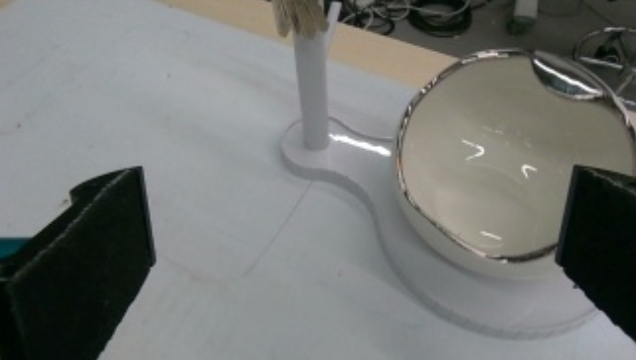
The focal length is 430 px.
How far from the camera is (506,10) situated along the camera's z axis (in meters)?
1.547

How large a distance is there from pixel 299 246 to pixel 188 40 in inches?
10.77

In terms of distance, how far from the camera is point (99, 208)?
0.072 meters

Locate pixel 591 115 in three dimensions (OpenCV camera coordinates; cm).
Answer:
(15.1, -3.6, 23.9)

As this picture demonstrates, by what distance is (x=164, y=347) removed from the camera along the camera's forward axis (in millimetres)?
274

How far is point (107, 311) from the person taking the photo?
0.074 meters

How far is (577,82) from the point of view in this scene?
0.754 feet

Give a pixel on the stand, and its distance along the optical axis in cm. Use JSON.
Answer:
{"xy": [313, 86], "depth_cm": 29.0}

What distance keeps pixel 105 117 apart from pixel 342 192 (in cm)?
23.4

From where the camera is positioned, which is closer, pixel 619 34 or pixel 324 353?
pixel 324 353

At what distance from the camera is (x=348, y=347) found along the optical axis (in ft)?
0.891

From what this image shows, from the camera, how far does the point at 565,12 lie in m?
1.525

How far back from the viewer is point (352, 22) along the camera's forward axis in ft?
4.986

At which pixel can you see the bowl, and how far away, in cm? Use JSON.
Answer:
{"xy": [512, 167], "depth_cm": 29.7}

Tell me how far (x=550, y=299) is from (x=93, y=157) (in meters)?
0.364

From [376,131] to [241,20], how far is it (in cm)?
23.6

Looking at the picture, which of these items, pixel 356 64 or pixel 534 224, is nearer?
pixel 534 224

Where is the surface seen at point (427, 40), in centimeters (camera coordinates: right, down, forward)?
(37.5, -48.0, 146.8)

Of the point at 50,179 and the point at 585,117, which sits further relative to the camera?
the point at 50,179
